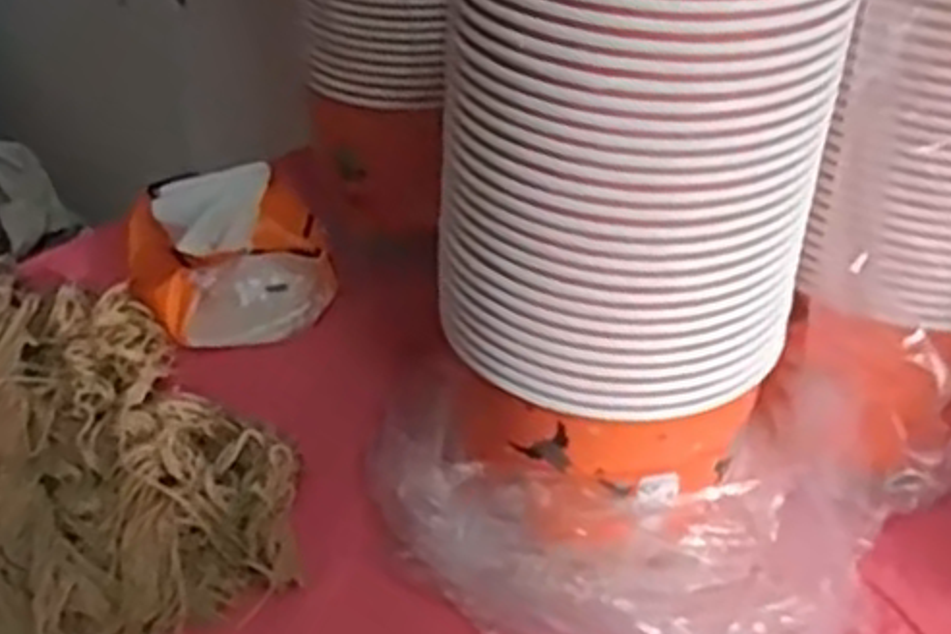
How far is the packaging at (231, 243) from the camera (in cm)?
80.7
